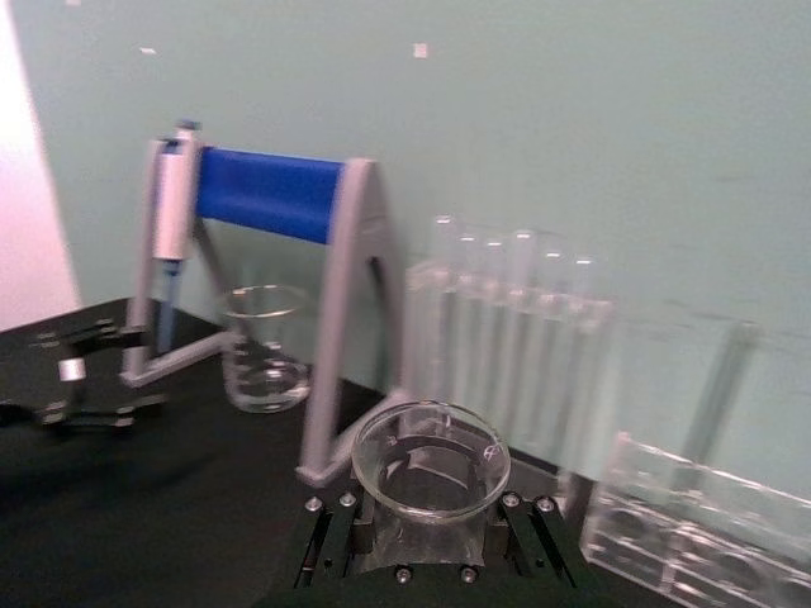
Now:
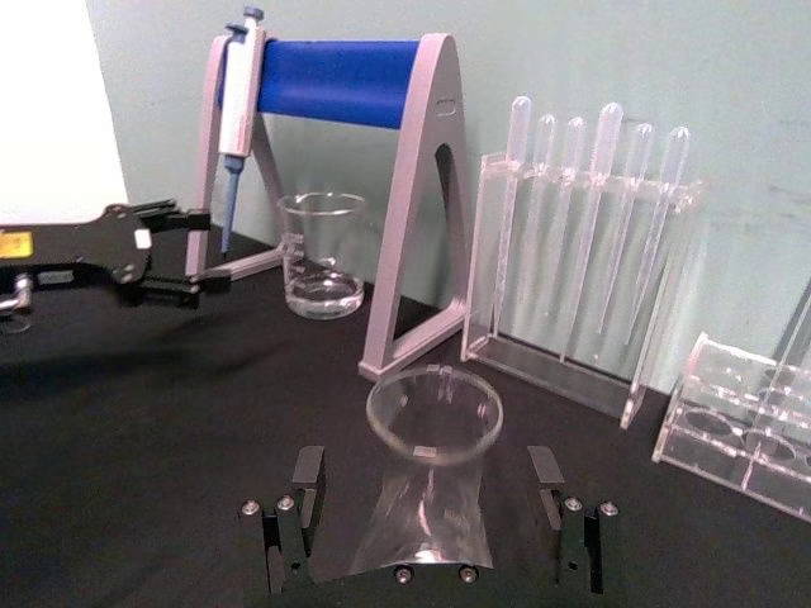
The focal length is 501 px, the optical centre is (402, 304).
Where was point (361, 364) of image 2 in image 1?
[300, 469]
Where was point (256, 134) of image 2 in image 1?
[196, 233]
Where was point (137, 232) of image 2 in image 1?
[66, 362]
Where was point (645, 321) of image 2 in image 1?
[572, 416]
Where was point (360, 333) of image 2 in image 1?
[299, 434]
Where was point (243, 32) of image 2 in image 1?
[180, 143]
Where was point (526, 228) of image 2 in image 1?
[458, 328]
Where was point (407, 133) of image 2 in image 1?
[337, 248]
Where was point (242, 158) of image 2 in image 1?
[181, 261]
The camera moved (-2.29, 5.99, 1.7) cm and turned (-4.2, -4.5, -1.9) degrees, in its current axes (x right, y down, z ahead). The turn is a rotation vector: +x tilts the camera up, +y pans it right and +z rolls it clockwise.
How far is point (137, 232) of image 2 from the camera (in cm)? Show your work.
Match in image 1: (66, 362)
Lens distortion: small
With the camera's turn undone = (66, 362) rotated by (4.2, 4.5, 1.9) degrees = (121, 313)
Parallax in y = 313 − 232 = 81 px
Pixels from centre = 313 − 304 = 9 px
Depth = (focal length × move down − pixels from centre × move ahead) / parallax = (501 × 5.99 − 9 × 1.7) / 81 = (3000.99 − 15.3) / 81 = 2985.69 / 81 = 36.9 cm
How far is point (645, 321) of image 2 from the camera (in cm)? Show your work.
Match in image 1: (572, 416)
Lens distortion: small
With the camera's turn undone = (572, 416) rotated by (4.2, 4.5, 1.9) degrees = (611, 387)
Parallax in y = 387 − 321 = 66 px
Pixels from centre = 387 − 304 = 83 px
Depth = (focal length × move down − pixels from centre × move ahead) / parallax = (501 × 5.99 − 83 × 1.7) / 66 = (3000.99 − 141.1) / 66 = 2859.89 / 66 = 43.3 cm
